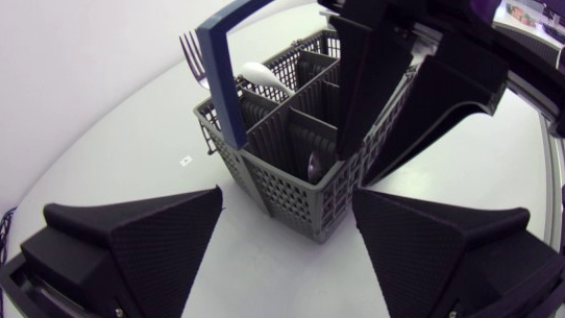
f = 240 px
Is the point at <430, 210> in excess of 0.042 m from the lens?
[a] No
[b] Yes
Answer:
[b]
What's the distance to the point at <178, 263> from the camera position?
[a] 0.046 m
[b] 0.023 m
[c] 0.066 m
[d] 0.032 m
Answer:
[c]
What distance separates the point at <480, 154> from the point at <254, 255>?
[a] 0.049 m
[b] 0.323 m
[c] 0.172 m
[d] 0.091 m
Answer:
[b]
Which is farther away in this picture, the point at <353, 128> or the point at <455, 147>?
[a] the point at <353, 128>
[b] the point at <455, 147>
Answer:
[b]
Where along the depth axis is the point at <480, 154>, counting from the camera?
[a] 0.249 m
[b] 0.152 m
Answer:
[a]
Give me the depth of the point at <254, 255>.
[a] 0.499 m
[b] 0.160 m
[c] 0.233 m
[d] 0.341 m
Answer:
[c]
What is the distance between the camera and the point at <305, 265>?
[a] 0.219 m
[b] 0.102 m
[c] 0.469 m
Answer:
[a]
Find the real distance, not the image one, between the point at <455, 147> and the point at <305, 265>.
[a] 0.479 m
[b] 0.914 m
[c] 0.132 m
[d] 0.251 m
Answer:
[d]
